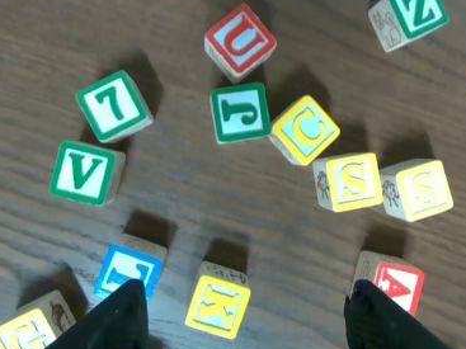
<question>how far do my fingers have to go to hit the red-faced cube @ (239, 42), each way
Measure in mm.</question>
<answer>Left 2 mm, up 29 mm, forward 164 mm.</answer>
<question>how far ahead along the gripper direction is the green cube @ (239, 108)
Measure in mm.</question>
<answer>148 mm.</answer>
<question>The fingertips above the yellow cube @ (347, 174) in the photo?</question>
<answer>No.</answer>
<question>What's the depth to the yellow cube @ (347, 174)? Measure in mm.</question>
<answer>237 mm.</answer>
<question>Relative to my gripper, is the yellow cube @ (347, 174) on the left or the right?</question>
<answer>Right.</answer>
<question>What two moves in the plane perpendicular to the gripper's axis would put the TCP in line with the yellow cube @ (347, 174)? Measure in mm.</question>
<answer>Right 60 mm, down 41 mm.</answer>
